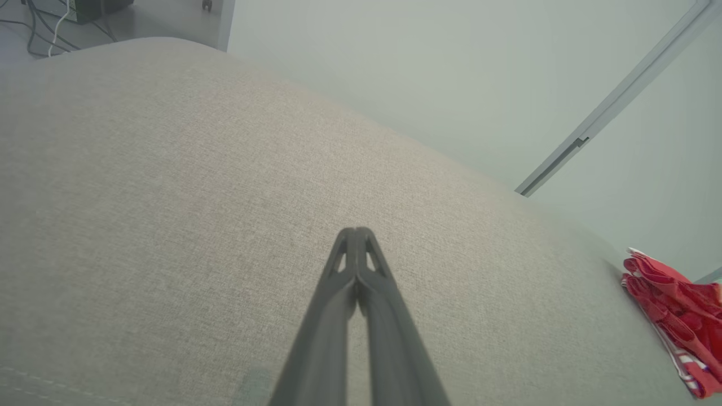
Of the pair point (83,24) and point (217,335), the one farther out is point (83,24).
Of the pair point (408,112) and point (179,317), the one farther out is point (408,112).
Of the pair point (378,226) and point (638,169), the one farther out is point (638,169).
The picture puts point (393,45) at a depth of 0.701 meters.
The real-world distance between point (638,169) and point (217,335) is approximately 1.190 meters.
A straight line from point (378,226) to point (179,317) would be 0.174 meters long.
